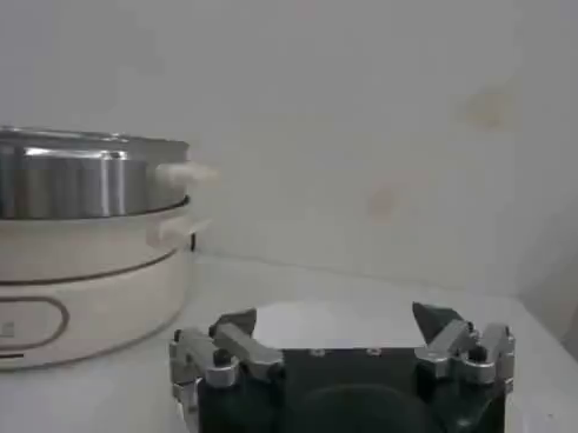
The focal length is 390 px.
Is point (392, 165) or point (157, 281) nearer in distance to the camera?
point (157, 281)

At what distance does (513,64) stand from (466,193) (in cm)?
21.9

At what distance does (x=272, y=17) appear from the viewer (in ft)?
2.213

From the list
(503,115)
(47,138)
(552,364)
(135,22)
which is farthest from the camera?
(135,22)

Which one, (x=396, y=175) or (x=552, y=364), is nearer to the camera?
(x=552, y=364)

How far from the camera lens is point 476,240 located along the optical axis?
658 millimetres

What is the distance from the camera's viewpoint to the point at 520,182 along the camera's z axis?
0.620 m

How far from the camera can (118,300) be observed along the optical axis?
0.407 metres

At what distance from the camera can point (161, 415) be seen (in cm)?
32.7

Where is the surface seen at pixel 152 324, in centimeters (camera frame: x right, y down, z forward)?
(-15.5, 12.3, 44.8)

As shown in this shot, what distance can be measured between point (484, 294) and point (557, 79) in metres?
0.378

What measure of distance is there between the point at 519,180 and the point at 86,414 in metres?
0.669

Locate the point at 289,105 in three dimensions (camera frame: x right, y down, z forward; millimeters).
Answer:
(1, -200, 697)

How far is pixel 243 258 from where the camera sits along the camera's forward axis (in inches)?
30.24

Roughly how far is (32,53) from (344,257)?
2.410 ft

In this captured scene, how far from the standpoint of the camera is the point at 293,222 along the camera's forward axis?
2.427ft

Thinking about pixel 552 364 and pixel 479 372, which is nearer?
pixel 479 372

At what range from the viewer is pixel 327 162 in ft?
2.299

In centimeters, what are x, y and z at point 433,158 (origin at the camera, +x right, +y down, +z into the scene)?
(25.2, -10.1, 65.1)

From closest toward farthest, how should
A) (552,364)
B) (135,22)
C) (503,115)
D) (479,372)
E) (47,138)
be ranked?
(479,372) < (47,138) < (552,364) < (503,115) < (135,22)

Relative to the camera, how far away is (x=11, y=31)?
2.618 feet

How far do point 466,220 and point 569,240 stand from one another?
6.77 inches

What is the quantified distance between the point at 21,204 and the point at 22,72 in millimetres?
625
